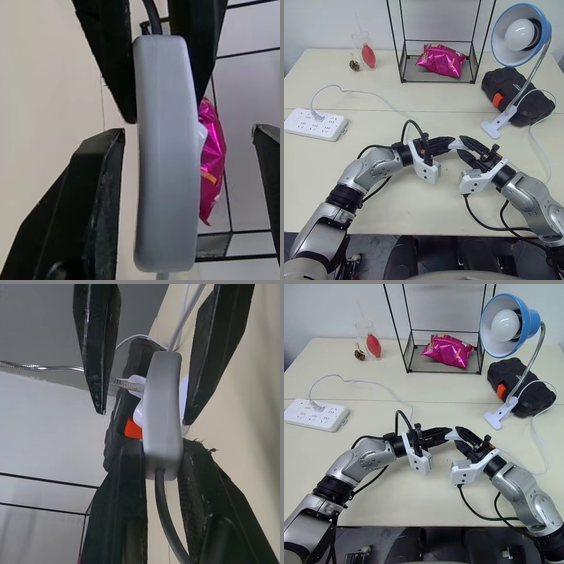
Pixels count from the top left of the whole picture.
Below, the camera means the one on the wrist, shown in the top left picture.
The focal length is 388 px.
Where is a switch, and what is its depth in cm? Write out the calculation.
Pixel: (166, 154)
Edges: (170, 35), (170, 272)
Apparent size = 272 - 35 = 237 px
Physical size ≈ 5.5 cm
Depth = focal length × physical size / apparent size = 388 × 5.5 / 237 = 9.0 cm
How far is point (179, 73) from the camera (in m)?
0.089
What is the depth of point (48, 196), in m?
0.072
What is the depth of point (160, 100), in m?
0.086
